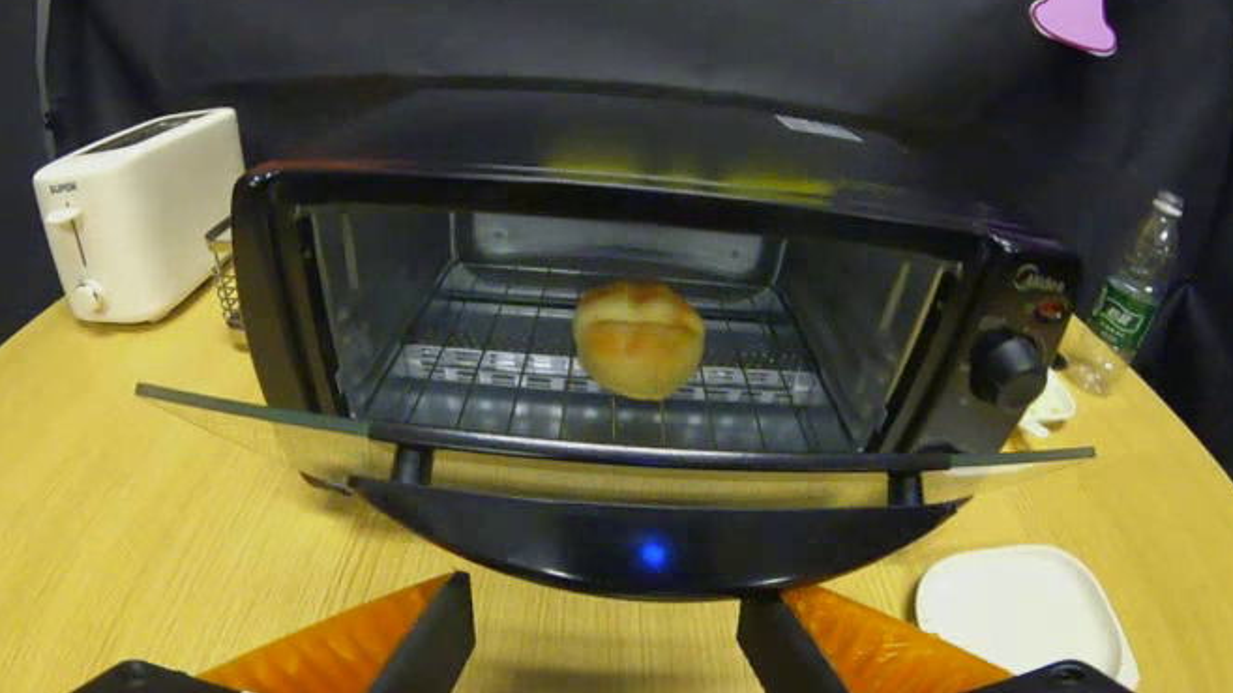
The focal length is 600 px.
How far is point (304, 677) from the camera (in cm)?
8.1
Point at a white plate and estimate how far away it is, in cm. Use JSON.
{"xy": [1022, 609], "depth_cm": 21.5}
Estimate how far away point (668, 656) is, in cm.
21.1
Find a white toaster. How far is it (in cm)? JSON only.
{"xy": [137, 210], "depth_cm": 32.7}
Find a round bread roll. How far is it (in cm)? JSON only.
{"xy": [639, 338], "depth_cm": 26.6}
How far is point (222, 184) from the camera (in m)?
0.441
